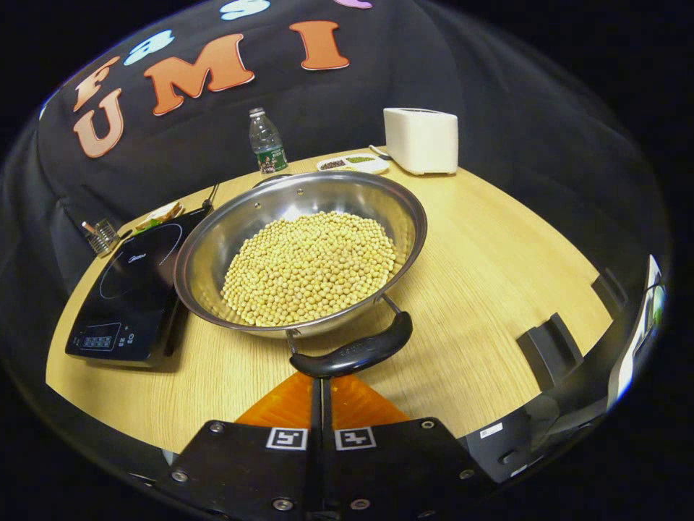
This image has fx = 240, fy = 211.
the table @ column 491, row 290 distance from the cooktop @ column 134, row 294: 0.425 metres.
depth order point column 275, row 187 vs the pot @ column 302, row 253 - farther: Point column 275, row 187.
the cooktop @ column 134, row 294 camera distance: 0.202 metres.
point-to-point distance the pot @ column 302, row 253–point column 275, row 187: 0.125 metres.
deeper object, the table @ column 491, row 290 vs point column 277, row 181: Point column 277, row 181.
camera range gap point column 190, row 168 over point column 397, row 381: 0.440 metres.
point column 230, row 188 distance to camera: 0.579 metres.
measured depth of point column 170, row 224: 0.340 metres.
